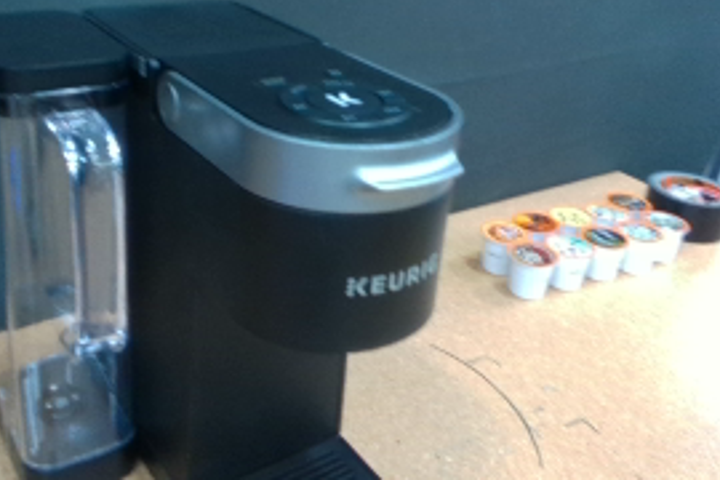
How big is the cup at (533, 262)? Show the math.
Real size ≈ 5.4 cm
Opposite edges: (533, 244), (533, 297)
Size in the image = 297 − 244 = 53 px
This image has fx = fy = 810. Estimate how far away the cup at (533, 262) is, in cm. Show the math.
Distance = focal length × real size / size in the image = 810 × 5.4 / 53 = 82.5 cm
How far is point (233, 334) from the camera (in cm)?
49.0
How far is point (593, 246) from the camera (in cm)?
84.5
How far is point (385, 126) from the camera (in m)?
0.38
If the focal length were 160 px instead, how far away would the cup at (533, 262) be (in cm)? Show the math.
Distance = focal length × real size / size in the image = 160 × 5.4 / 53 = 16.3 cm
